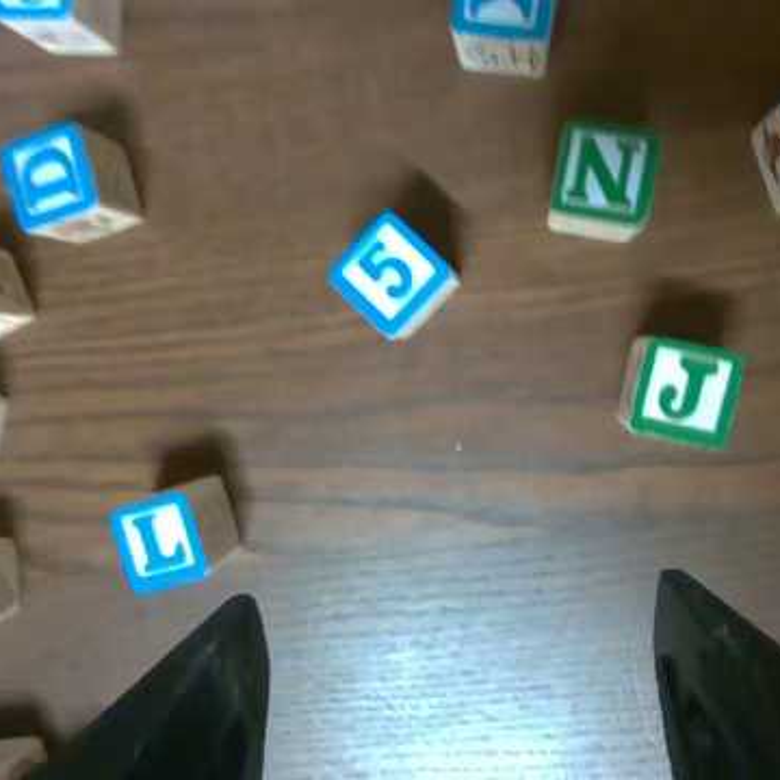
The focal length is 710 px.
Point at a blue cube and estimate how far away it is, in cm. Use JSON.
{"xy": [492, 40], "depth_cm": 21.9}
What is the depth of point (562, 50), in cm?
24.3
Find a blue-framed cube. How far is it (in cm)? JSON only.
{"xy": [395, 280], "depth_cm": 22.5}
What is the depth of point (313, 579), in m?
0.268
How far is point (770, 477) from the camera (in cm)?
24.4
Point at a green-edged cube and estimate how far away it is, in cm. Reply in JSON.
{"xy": [607, 154], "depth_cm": 21.4}
